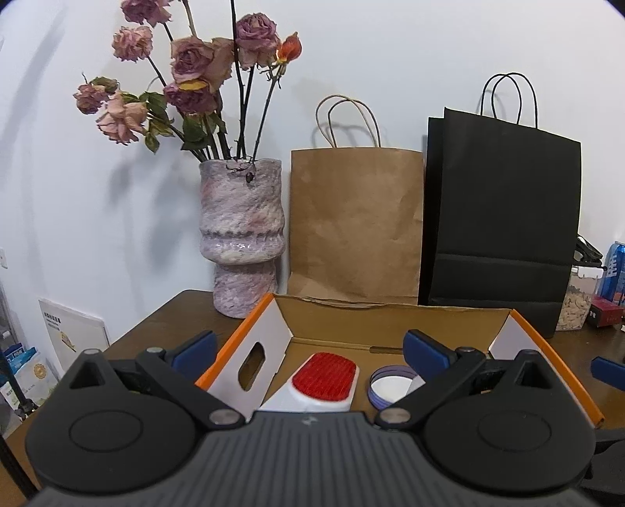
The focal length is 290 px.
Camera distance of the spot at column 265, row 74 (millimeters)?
434 millimetres
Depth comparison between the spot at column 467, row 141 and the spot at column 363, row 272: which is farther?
the spot at column 363, row 272
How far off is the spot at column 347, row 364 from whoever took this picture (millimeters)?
278 millimetres
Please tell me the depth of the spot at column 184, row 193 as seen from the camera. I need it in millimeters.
521 millimetres
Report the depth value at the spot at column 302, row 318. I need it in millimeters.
371 millimetres
